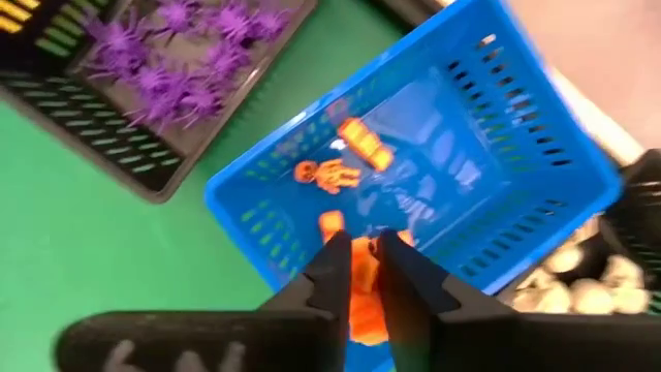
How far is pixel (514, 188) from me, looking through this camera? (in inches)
7.7 inches
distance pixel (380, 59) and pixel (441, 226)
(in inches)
4.2 inches
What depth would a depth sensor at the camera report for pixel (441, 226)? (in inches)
7.9 inches
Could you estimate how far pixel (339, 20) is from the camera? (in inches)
7.9 inches
